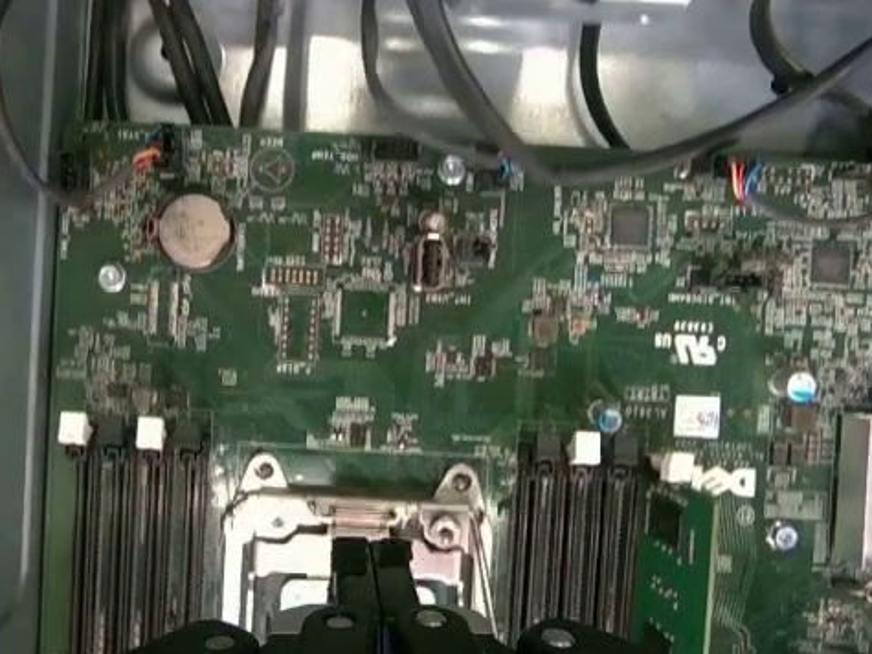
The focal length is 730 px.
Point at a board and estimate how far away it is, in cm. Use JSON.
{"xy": [382, 316], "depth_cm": 20.7}
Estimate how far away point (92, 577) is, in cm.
20.5
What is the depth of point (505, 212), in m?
0.21
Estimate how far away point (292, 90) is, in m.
0.22
